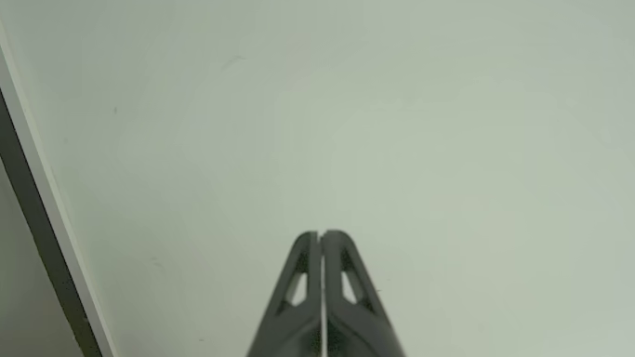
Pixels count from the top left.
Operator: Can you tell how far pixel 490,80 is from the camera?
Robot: About 615 mm
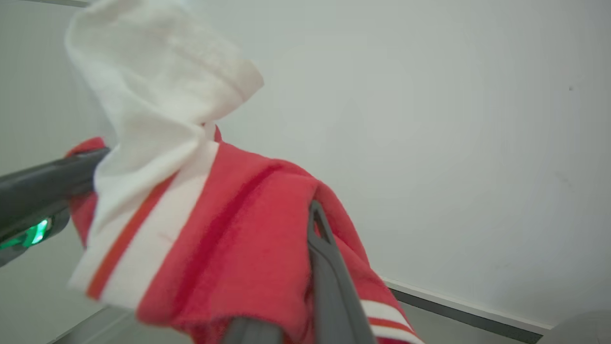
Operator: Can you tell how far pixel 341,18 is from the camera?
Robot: About 565 mm
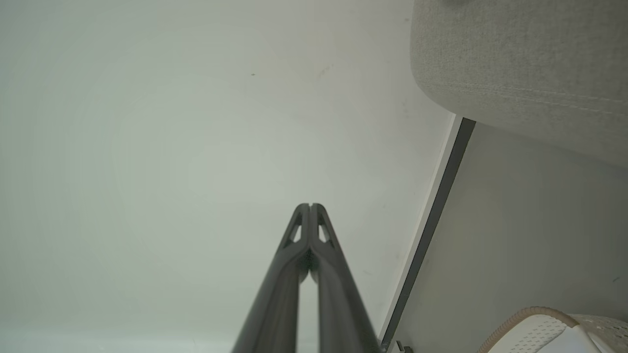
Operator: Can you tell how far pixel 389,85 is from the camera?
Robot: About 590 mm
